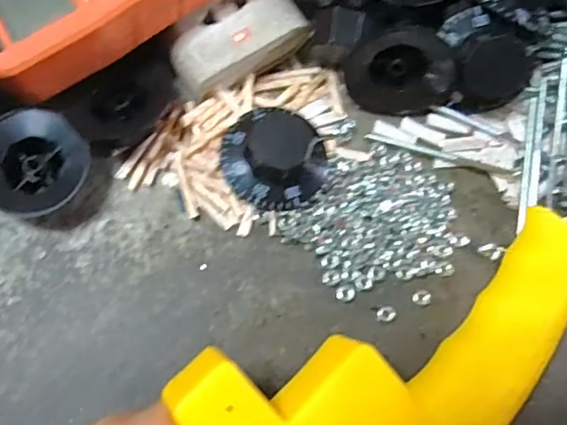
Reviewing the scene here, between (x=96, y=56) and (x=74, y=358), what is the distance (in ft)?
0.42

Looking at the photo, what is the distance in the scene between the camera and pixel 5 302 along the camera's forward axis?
0.746ft

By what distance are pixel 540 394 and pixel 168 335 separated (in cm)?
16.2

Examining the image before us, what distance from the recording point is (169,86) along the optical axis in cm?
25.6

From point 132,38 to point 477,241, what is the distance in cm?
18.1

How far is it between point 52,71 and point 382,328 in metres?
0.18

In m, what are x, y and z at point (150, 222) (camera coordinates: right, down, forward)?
(-0.062, 0.004, 0.246)

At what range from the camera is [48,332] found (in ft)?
0.74

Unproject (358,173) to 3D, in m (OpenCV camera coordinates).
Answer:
(0.033, -0.019, 0.261)

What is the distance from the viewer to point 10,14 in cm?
20.8

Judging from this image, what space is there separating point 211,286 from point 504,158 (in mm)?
153

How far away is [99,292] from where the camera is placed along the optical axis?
23.3cm

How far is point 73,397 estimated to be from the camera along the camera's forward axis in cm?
21.9

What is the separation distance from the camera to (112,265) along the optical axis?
23.8cm

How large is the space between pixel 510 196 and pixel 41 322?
0.724 feet

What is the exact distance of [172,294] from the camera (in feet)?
0.78

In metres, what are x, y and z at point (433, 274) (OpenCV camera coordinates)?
(0.065, 0.027, 0.254)

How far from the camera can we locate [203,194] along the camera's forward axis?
0.25m
